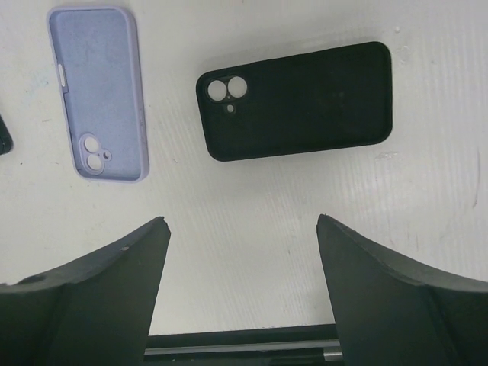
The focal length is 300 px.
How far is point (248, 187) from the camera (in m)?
0.28
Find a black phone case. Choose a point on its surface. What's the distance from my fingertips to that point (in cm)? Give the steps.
Where the fingertips would meet: pixel (242, 222), depth ≈ 14.9 cm
Black phone case: pixel (297, 99), depth ≈ 24.0 cm
Forward = object depth - fingertip depth = 24.0 - 14.9 = 9.1 cm
Right of the fingertips ≈ 4.4 cm
Down from the fingertips ≈ -8.8 cm
Distance = √(forward² + right² + down²) = √(9.1² + 4.4² + (-8.8)²) = 13.4 cm
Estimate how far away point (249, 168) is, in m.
0.27
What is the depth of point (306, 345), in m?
0.32
